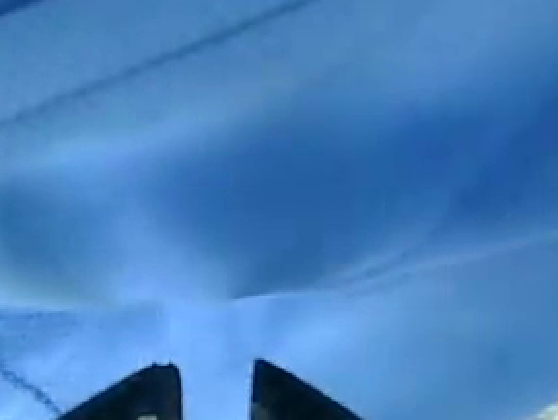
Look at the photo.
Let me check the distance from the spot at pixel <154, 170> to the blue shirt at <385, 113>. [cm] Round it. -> About 4 cm.
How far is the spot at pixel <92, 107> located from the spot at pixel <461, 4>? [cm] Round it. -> About 5 cm.
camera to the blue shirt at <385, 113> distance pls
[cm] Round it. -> About 14 cm.
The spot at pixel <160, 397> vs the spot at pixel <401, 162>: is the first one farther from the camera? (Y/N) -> N.
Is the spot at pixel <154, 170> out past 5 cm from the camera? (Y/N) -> Y.
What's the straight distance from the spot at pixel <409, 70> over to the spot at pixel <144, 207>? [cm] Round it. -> About 4 cm.
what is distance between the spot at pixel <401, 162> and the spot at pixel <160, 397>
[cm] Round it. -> About 5 cm.
